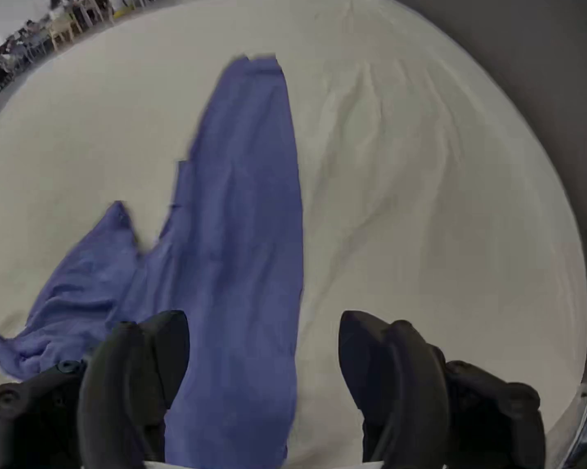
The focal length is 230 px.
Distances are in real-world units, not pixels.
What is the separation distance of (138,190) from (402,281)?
11.67 inches

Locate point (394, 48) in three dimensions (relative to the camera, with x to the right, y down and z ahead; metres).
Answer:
(0.239, -0.397, 0.374)

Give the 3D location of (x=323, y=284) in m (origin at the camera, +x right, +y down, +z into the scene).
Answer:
(0.027, 0.044, 0.200)

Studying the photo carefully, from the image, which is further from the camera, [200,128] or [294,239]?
[200,128]

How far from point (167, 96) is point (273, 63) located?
7.35 inches

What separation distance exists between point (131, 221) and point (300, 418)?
256 mm

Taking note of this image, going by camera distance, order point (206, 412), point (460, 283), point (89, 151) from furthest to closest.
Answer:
1. point (89, 151)
2. point (460, 283)
3. point (206, 412)

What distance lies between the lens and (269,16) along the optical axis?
423 mm

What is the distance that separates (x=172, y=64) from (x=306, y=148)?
1.132ft

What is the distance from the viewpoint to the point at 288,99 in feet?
0.934

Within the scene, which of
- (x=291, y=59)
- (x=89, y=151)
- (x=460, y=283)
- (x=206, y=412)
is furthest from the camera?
(x=291, y=59)

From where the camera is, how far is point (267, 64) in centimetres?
31.8

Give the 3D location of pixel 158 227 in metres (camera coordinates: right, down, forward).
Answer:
(-0.138, -0.005, 0.211)

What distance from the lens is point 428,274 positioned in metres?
0.206

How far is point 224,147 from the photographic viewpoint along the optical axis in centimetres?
24.8

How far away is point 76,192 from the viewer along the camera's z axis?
0.221 metres

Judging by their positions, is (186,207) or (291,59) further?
(291,59)

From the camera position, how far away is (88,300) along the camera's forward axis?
0.566 feet

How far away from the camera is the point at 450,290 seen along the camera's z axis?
20.0cm

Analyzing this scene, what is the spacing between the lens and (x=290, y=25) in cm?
39.6

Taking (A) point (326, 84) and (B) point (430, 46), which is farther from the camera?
(B) point (430, 46)

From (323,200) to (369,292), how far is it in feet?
0.321

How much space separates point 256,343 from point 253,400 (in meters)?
0.052
